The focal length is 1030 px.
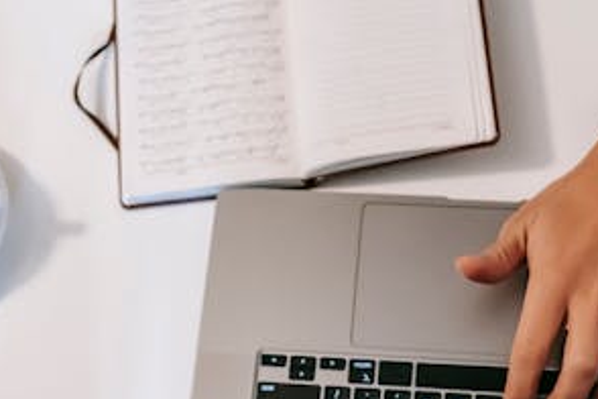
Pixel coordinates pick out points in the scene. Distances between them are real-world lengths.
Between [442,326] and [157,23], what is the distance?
1.04 feet

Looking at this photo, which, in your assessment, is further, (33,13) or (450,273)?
(33,13)

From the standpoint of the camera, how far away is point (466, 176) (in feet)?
2.40

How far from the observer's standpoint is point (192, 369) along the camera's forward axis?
27.8 inches

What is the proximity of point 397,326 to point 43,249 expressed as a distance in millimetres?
270

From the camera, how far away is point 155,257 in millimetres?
746

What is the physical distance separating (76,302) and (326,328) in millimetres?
188

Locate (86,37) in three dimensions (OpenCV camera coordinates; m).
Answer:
(-0.17, -0.13, 0.82)

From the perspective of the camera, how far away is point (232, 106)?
76 centimetres

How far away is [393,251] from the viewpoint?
700 mm

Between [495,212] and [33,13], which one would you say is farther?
[33,13]

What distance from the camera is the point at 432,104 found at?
720 mm

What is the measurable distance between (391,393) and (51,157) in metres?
0.32

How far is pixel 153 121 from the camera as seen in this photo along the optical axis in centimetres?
76

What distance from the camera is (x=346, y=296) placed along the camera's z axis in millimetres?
691

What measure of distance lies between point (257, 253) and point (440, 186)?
14cm

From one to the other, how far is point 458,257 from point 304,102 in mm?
160

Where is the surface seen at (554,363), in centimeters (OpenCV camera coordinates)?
(16, 10, 64)

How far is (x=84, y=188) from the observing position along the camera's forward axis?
777 millimetres

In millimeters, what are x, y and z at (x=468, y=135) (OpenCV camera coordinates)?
(118, -44, 709)
